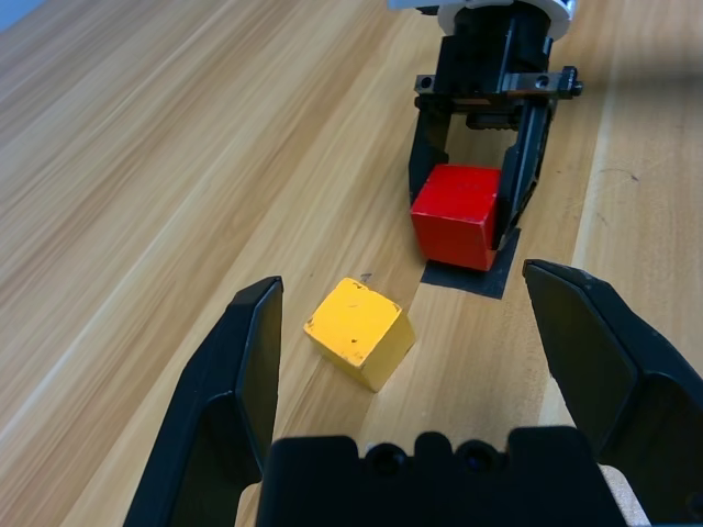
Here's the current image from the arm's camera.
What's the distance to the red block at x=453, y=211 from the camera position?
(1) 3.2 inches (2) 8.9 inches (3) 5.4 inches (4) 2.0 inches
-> 2
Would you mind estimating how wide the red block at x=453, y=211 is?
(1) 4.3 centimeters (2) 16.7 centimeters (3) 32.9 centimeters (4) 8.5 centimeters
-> 1
